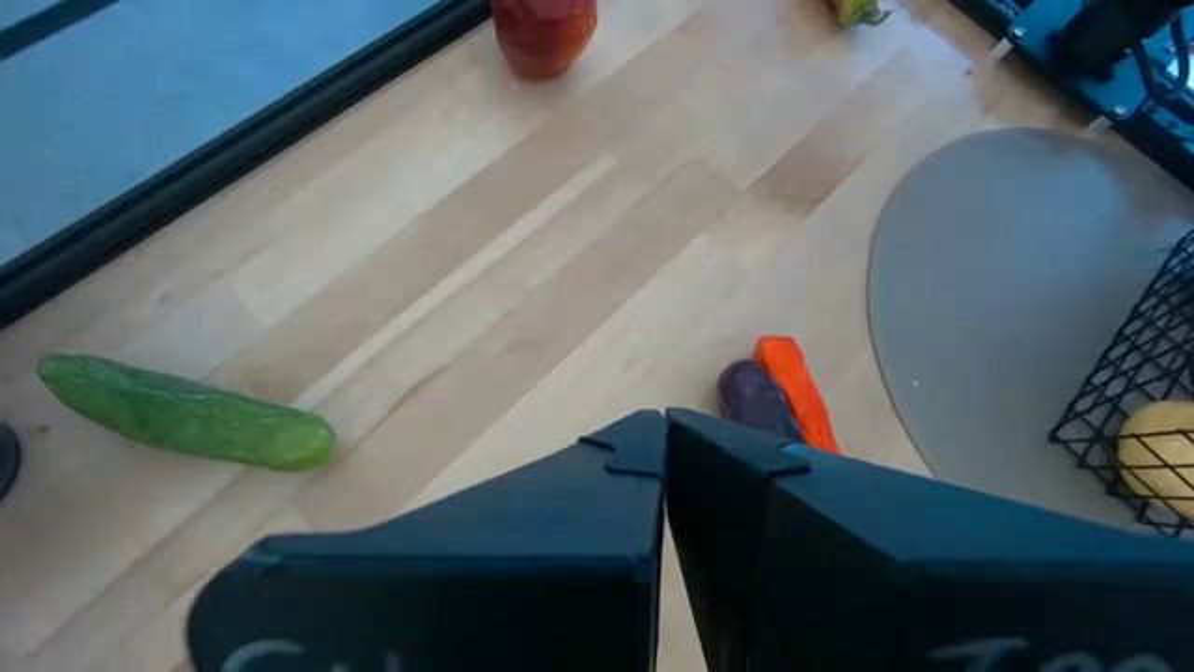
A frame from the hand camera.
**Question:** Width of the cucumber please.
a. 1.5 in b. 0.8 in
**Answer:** a

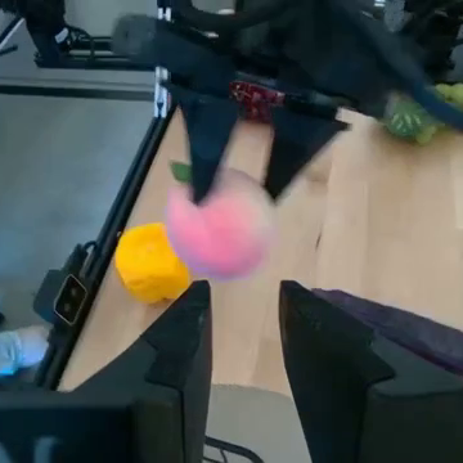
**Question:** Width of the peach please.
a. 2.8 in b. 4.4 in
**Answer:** a

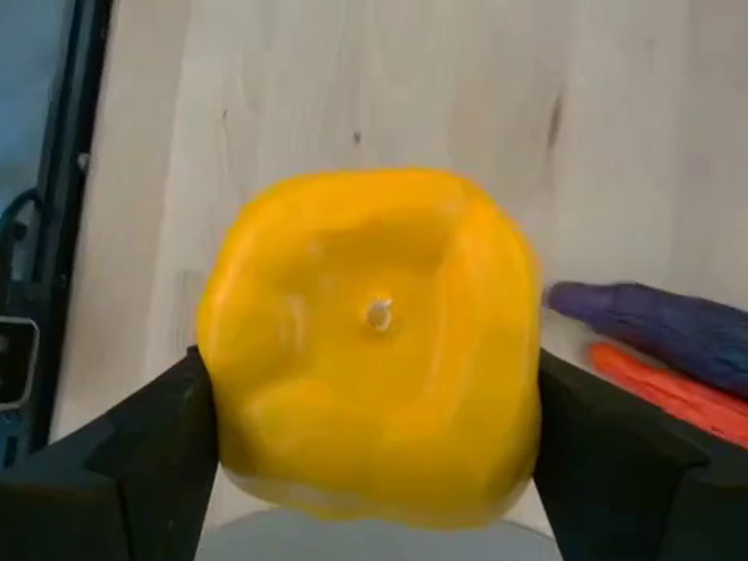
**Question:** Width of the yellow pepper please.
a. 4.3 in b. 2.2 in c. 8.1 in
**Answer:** b

